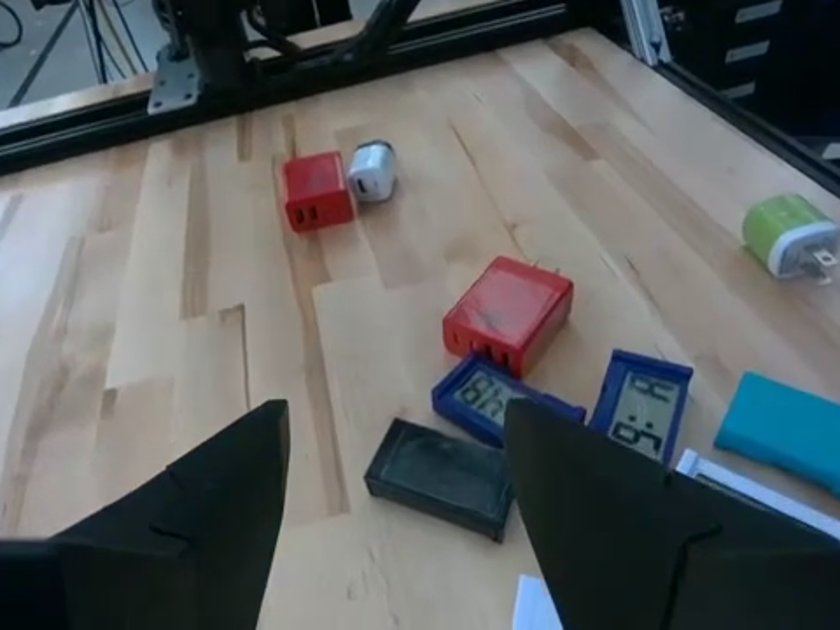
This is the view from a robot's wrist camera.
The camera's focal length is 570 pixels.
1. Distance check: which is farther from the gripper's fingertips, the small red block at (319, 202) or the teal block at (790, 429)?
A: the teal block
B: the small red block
B
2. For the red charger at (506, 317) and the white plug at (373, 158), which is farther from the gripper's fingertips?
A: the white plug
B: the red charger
A
